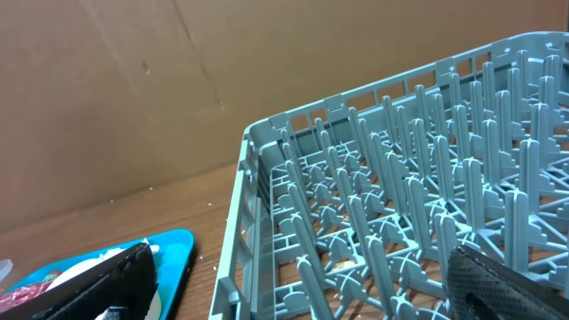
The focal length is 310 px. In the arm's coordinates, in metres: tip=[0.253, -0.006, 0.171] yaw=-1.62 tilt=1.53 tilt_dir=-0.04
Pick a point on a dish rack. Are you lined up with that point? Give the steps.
Dish rack: pixel (426, 171)
Going straight down, the gripper lands: below the image
Offset right in the image ≈ 0.110 m
Offset up in the image ≈ 0.255 m
Image right, in the arm's axes = (cos(yaw), sin(yaw)) = (cos(-1.62), sin(-1.62)) = (-0.049, -0.999)
Image up, in the arm's axes = (-sin(yaw), cos(yaw)) = (0.999, -0.049)
Move = offset right × image right + offset up × image up = 0.110 × (-0.049, -0.999) + 0.255 × (0.999, -0.049) = (0.249, -0.122) m
Target = tip + move = (0.253, -0.006) + (0.249, -0.122) = (0.502, -0.128) m
Distance to move = √(0.249² + (-0.122)²) = 0.277 m
Lined up (within 0.02 m)? 0.277 ≥ 0.02, so no
